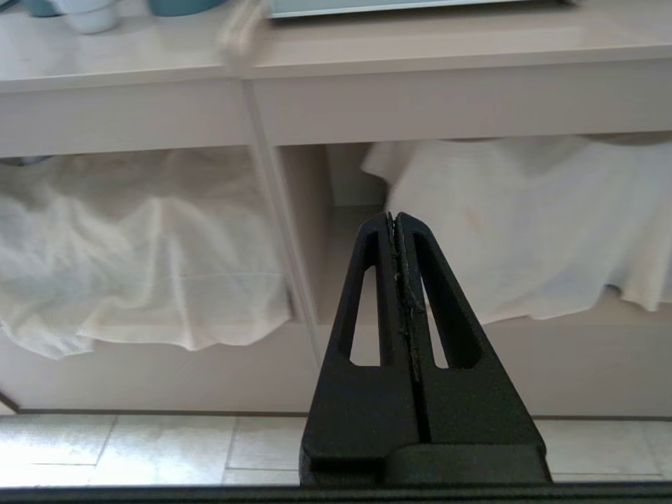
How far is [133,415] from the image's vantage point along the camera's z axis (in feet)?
3.948

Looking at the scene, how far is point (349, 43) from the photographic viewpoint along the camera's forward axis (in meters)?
0.513

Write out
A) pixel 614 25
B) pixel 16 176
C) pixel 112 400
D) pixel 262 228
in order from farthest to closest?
pixel 112 400
pixel 16 176
pixel 262 228
pixel 614 25

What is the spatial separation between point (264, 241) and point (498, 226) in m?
0.411

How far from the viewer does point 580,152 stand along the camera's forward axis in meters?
0.663

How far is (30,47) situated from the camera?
61.0cm

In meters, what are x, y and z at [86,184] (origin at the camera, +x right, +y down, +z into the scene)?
(-0.465, -0.127, 0.867)

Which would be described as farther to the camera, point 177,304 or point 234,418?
point 234,418

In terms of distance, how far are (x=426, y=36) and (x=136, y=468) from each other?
1143mm

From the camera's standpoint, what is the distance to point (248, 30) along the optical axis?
495mm

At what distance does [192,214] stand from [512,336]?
62.4 centimetres

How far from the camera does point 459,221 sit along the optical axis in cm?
75.3

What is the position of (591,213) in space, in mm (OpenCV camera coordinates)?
(410, -63, 710)

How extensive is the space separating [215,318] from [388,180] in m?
0.412

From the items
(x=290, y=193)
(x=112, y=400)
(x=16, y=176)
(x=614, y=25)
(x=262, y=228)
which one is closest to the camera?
(x=614, y=25)

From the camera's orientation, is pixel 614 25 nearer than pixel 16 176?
Yes

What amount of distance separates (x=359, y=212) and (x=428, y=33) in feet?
1.880

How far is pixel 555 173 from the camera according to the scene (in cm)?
68.3

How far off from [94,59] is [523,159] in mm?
593

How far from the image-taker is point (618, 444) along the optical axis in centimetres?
101.6

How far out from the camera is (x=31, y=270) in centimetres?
91.7

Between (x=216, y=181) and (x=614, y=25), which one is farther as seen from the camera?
(x=216, y=181)

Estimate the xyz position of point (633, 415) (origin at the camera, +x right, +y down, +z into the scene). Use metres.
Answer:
(0.691, 0.380, 1.021)
